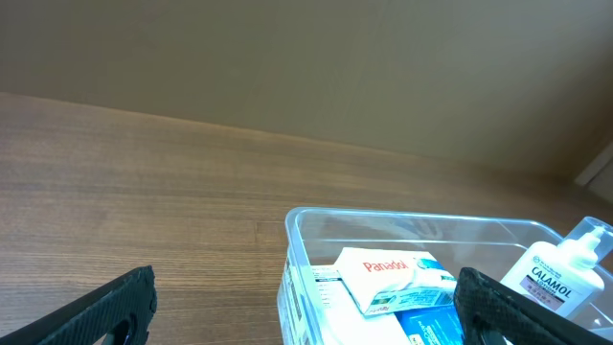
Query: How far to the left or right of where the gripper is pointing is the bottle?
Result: right by 9.1 inches
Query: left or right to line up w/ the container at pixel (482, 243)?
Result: right
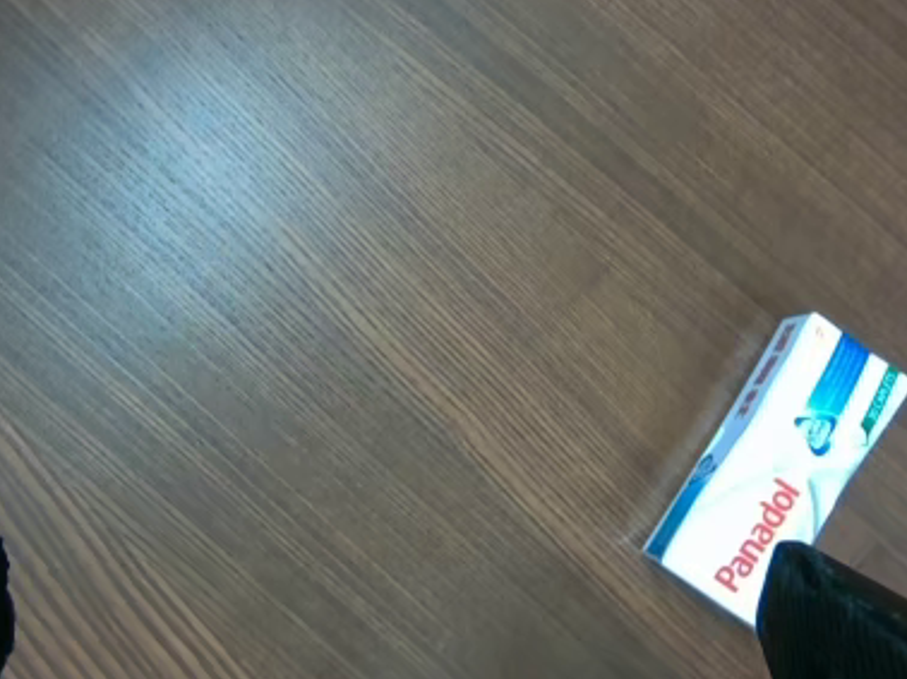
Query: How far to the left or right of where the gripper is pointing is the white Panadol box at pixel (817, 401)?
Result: right by 6.7 inches
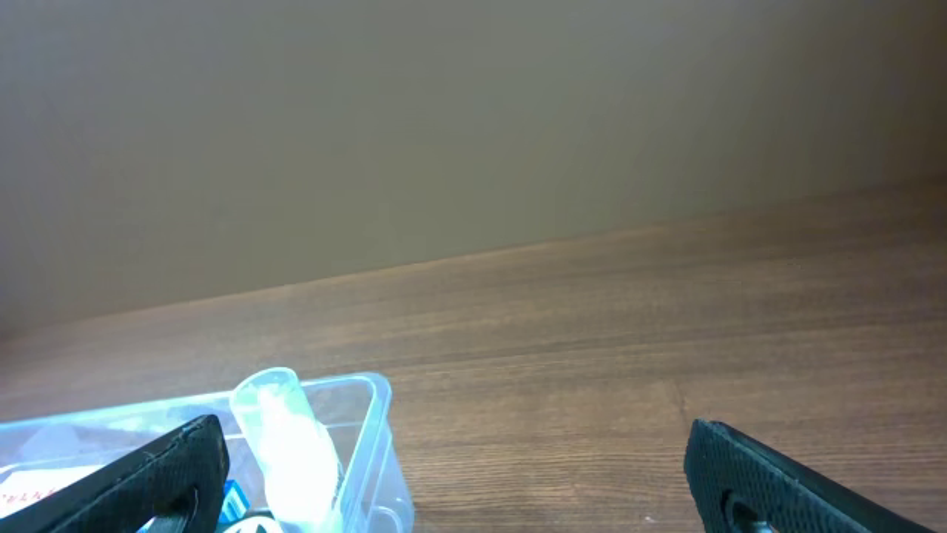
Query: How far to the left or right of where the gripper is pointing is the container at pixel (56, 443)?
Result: left by 10.9 inches
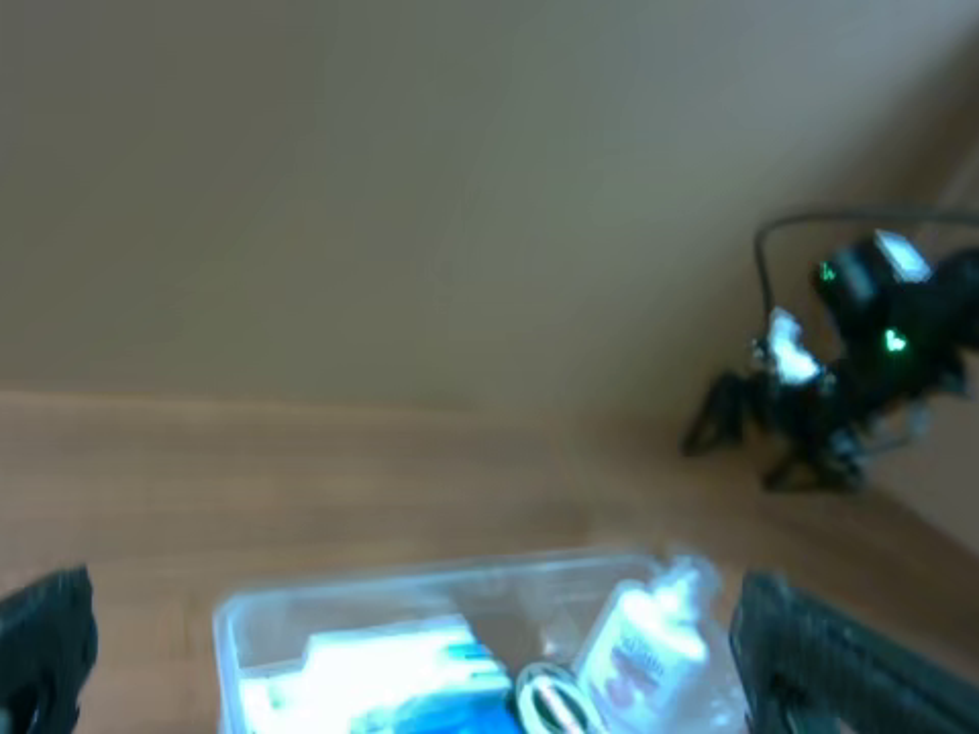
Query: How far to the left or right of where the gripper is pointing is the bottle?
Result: right by 5.6 inches
